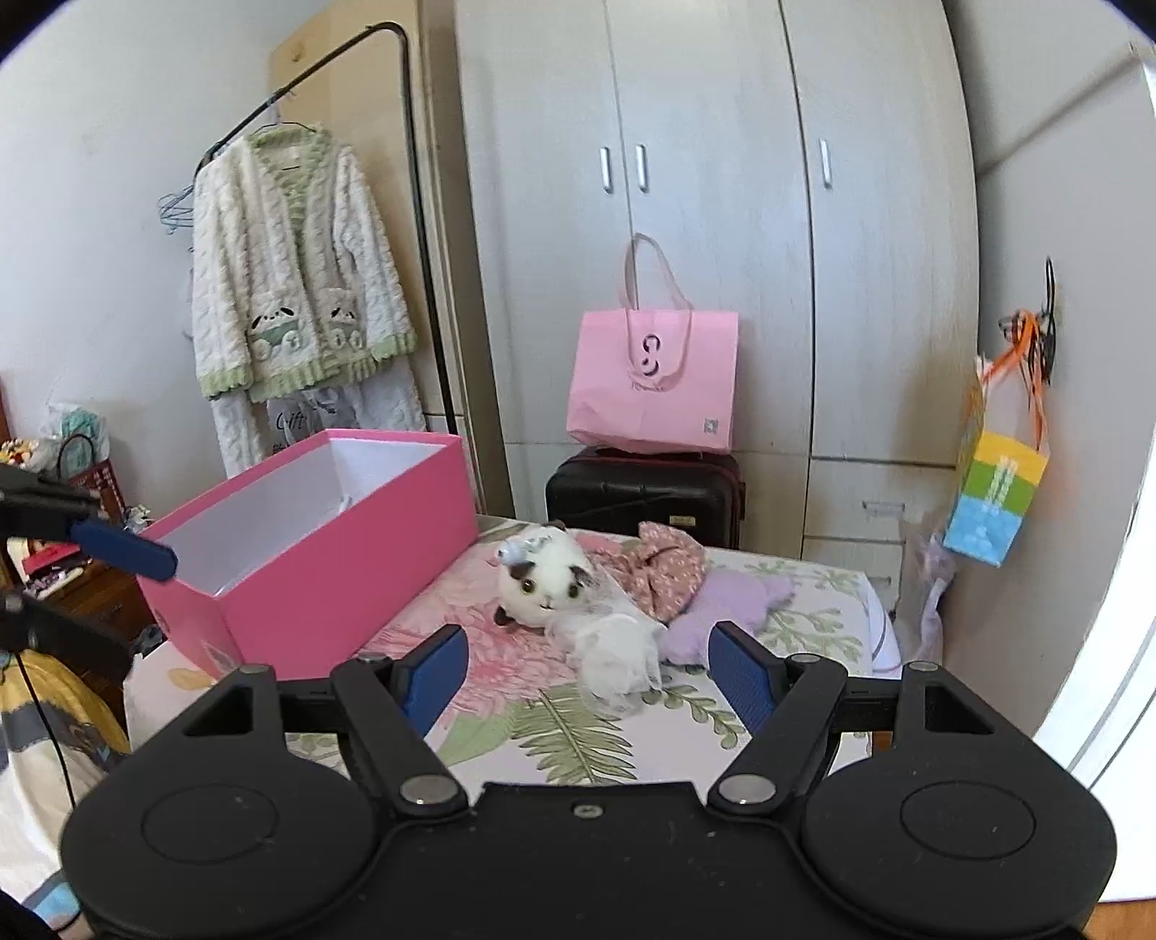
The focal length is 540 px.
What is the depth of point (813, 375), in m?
0.972
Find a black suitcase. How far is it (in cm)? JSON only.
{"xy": [604, 491], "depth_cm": 98.8}
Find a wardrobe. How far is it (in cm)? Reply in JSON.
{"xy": [792, 144], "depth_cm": 77.7}
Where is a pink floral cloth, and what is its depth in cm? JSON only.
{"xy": [660, 569], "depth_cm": 38.4}
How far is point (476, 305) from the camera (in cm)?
134.3
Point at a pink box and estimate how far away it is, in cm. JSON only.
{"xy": [298, 556], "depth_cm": 32.9}
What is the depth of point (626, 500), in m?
0.974
